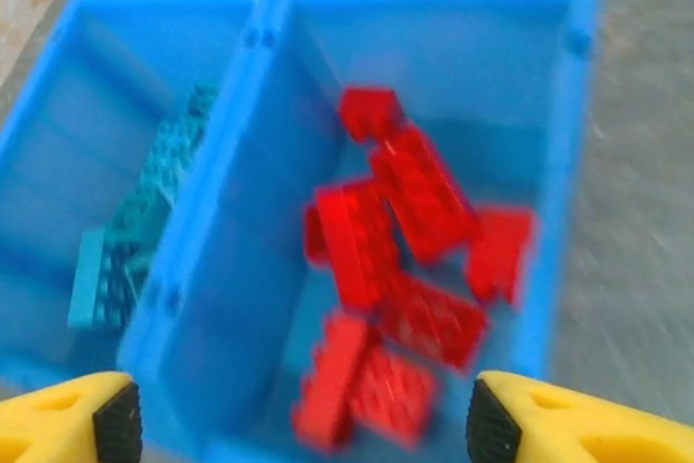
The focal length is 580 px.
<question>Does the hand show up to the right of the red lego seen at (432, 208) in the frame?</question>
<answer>no</answer>
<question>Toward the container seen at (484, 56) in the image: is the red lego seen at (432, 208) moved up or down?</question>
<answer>up</answer>
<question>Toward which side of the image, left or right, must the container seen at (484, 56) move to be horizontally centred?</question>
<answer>left</answer>
